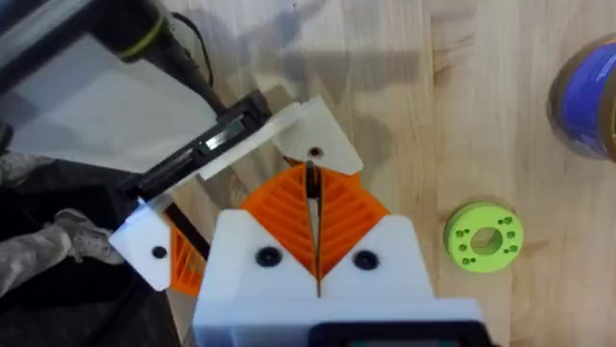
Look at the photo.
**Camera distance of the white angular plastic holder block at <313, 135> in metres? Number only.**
0.222

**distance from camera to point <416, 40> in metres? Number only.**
0.373

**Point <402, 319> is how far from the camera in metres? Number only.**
0.108

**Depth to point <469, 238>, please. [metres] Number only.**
0.414

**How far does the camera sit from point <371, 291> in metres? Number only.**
0.123

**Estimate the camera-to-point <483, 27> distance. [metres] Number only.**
0.369

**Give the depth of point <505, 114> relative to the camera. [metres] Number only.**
0.393

